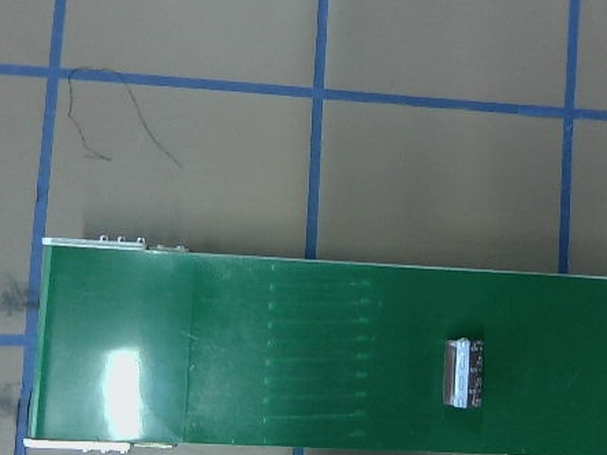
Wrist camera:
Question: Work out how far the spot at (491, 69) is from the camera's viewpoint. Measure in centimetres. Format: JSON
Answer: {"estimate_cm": 61.5}

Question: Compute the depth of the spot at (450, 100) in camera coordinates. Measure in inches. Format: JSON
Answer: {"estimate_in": 24.0}

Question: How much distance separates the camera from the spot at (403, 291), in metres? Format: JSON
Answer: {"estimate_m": 0.517}

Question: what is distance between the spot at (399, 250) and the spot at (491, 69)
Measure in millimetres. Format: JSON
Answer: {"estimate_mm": 201}

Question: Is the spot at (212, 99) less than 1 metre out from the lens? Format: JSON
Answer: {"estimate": true}

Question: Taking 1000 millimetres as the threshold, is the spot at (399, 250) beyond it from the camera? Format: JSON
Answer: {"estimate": false}

